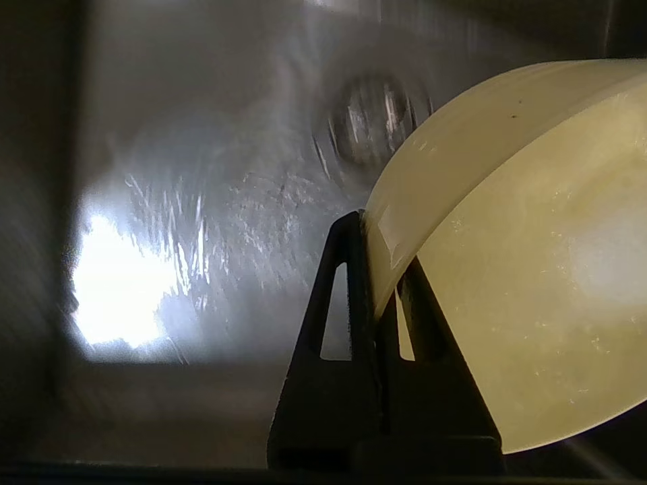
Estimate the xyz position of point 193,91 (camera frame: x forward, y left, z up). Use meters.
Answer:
(0.367, 0.108, 0.125)

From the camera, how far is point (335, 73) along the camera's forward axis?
39.9 cm

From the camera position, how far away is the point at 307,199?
410 mm

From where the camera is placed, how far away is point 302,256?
41.6cm

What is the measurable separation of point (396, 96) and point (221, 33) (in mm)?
167

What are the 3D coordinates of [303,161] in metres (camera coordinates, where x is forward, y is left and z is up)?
(0.403, 0.018, 0.074)

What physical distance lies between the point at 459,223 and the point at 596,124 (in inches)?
2.04

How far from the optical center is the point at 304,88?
393mm

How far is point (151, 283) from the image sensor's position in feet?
1.240

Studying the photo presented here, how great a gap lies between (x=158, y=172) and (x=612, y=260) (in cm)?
32.7

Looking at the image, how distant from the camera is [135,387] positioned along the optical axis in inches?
15.08

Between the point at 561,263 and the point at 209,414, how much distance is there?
331 millimetres

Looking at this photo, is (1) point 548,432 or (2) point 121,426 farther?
(2) point 121,426

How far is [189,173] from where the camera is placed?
376 mm

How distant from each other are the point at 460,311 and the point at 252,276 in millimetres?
267

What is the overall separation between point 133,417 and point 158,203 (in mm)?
187

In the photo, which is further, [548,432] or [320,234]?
[320,234]

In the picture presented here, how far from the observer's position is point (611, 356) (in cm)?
15.6

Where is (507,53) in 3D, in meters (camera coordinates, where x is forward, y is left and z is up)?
(0.432, -0.180, 0.185)

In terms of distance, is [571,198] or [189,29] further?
[189,29]

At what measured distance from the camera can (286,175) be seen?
0.401 metres
